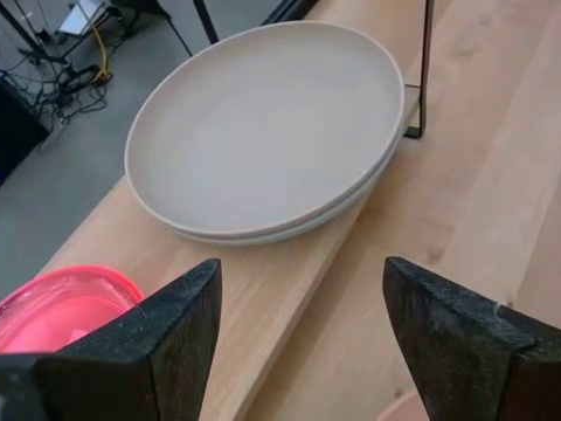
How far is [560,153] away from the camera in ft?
0.878

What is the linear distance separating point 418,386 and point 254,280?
14.6 centimetres

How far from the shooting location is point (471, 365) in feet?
0.224

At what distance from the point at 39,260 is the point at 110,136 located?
697 mm

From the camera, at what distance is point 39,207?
1.766m

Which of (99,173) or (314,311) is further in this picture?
(99,173)

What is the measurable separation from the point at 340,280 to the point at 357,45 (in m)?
0.164

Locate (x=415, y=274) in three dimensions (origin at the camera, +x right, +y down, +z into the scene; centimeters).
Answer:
(3.3, 1.5, 9.3)

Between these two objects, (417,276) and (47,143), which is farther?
(47,143)

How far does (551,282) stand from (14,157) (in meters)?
2.433

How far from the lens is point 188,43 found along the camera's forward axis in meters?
2.100

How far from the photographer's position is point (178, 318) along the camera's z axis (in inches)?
2.78

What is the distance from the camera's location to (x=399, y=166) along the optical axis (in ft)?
0.981

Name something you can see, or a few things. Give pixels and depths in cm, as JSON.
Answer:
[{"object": "beige plate", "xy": [268, 129], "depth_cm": 27.2}]

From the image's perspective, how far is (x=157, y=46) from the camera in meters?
2.224

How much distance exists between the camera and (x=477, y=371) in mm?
67

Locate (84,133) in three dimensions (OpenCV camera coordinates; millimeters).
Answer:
(-1044, -408, 1984)

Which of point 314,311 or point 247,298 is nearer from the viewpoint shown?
point 247,298
